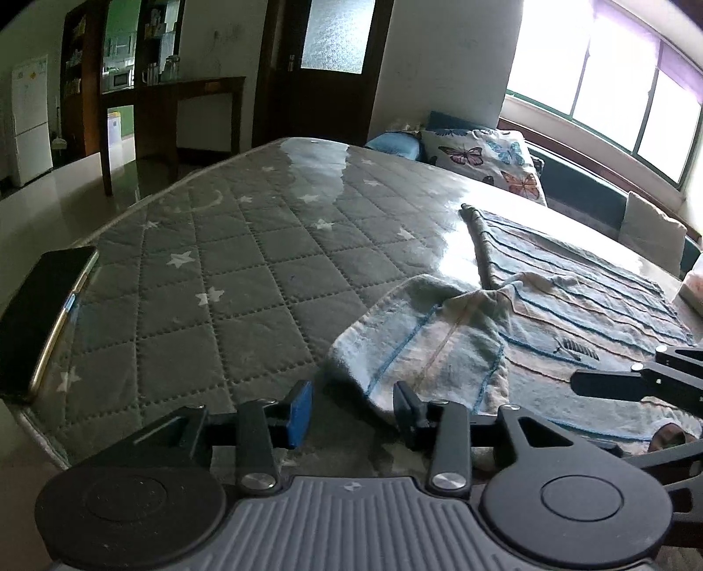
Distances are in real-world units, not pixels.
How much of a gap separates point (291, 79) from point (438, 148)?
140.5cm

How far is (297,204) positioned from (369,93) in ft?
6.360

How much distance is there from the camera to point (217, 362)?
0.189m

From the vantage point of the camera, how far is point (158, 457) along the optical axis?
6.3cm

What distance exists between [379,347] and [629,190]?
109.01 inches

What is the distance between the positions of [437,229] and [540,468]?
351 mm

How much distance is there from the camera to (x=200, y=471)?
60 mm

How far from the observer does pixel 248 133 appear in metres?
2.240

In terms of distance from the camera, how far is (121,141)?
292.0 cm

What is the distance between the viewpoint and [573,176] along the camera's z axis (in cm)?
156.7

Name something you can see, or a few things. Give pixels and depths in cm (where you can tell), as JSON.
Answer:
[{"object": "dark phone", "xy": [40, 325]}, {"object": "quilted grey bed", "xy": [211, 272], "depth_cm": 25.4}]

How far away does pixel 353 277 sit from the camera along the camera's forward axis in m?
0.279

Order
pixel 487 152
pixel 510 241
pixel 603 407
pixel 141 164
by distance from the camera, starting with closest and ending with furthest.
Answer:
1. pixel 603 407
2. pixel 510 241
3. pixel 487 152
4. pixel 141 164

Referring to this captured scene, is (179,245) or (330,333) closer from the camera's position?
(330,333)

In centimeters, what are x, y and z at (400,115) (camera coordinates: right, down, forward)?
(27.5, -121.3, 183.2)

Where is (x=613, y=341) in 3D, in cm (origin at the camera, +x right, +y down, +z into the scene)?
(27.2, 3.8, 27.0)

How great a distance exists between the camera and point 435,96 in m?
1.705

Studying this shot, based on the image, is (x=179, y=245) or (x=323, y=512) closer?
(x=323, y=512)
